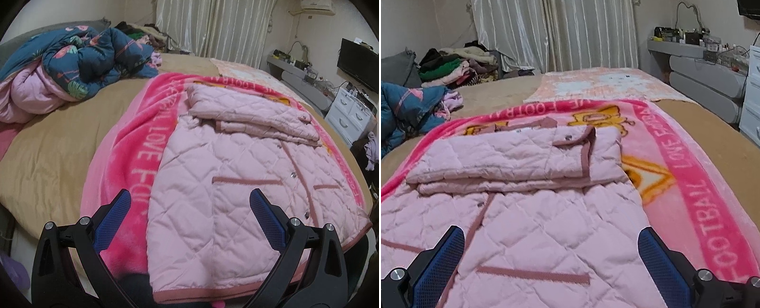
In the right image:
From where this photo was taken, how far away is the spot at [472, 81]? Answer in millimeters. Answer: 2025 mm
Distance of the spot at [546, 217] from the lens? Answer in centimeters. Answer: 31.7 cm
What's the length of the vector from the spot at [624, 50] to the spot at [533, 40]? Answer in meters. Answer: 1.202 m
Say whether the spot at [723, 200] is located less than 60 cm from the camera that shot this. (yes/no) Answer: Yes
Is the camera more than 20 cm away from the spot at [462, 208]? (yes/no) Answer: Yes
